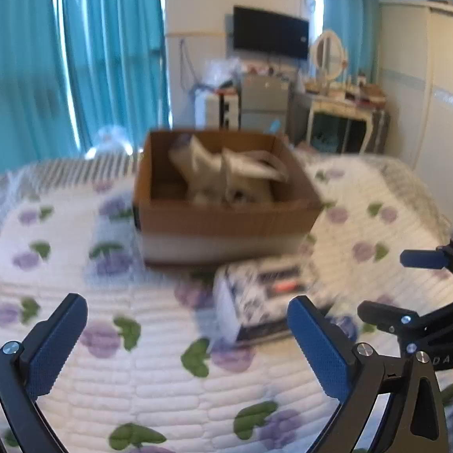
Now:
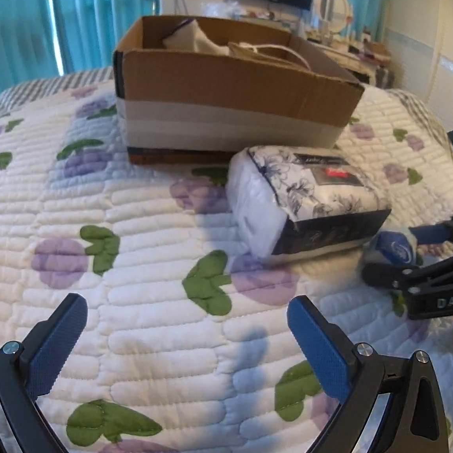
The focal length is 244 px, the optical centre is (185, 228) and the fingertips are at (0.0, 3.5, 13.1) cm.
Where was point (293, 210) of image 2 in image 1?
[247, 318]
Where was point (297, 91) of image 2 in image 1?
[263, 221]
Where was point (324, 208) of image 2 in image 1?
[269, 316]
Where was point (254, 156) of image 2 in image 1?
[229, 276]
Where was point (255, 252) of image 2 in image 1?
[227, 338]
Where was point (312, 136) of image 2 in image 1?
[279, 246]
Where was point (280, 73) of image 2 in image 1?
[249, 216]
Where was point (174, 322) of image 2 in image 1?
[174, 380]
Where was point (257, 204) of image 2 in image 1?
[226, 312]
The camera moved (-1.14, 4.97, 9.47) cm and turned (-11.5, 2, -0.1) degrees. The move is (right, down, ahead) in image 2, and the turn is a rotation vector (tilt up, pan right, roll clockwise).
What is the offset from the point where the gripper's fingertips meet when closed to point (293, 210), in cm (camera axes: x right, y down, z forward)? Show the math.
Same point in image 1: (247, 318)
Lens distortion: small
With the camera's turn undone = (247, 318) rotated by (11.5, -2, 0.1) degrees = (235, 265)
Shift in x = 235 - 293 = -58 px
Pixels from centre = 235 - 185 = 50 px
Depth = (focal length * move right - pixels from centre * move ahead) / shift = (244 * (-1.14) - 50 * 9.47) / (-58) = (-278.16 - 473.5) / (-58) = -751.66 / (-58) = 13.0 cm
Right of the camera ≈ 6.2 cm
Down from the camera ≈ -1.0 cm
Offset = (right, down, depth) - fingertips = (6.2, -1.0, 13.0) - (0.0, 3.5, 13.1) = (6.2, -4.5, -0.1) cm
Between the fingers? no
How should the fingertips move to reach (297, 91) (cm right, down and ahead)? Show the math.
Same point in image 1: (263, 221)
Lens distortion: too large to triangulate
Depth ≈ 15.4 cm
Right of the camera ≈ 8.8 cm
Down from the camera ≈ -10.7 cm
Offset = (right, down, depth) - fingertips = (8.8, -10.7, 15.4) - (0.0, 3.5, 13.1) = (8.8, -14.2, 2.3) cm
Between the fingers? no
